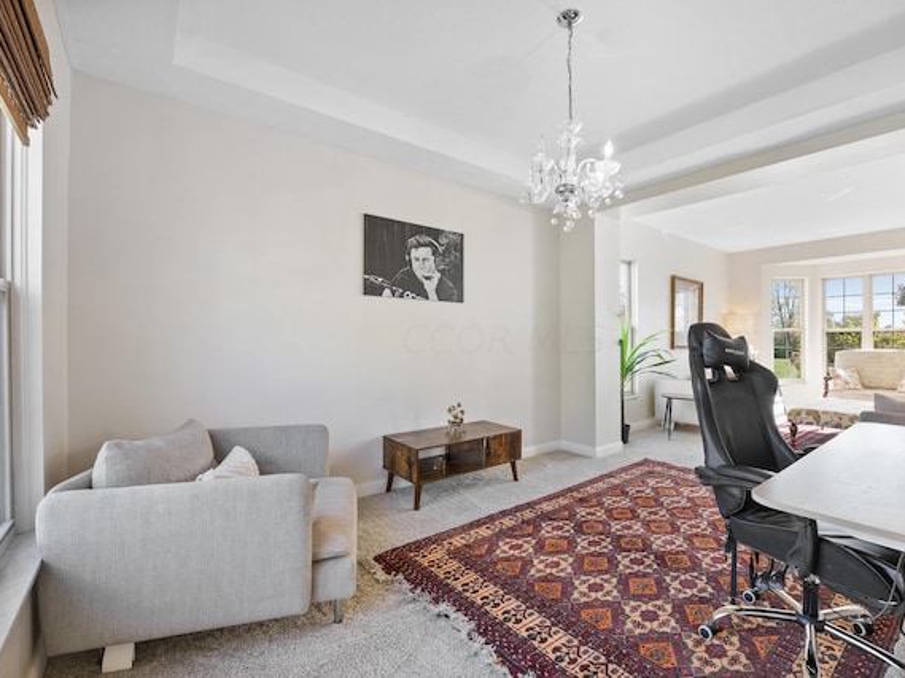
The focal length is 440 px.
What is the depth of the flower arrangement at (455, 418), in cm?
357.0
